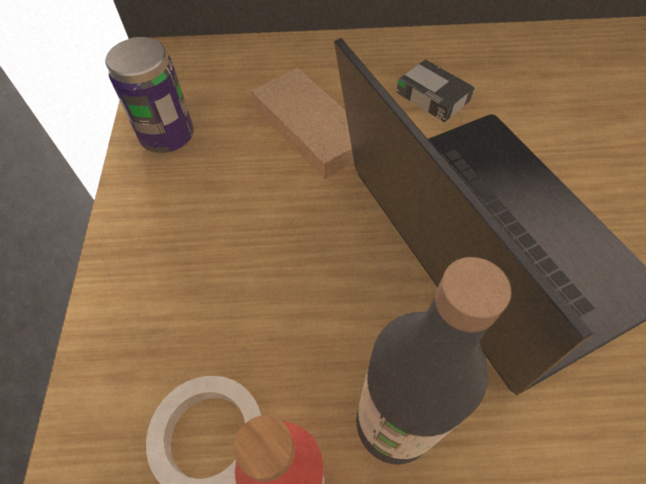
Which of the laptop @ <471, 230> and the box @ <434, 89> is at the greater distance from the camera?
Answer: The box.
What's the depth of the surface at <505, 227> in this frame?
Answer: 570 mm.
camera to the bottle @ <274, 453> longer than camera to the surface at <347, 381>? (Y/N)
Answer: N.
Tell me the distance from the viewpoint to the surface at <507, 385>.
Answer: 479 mm.
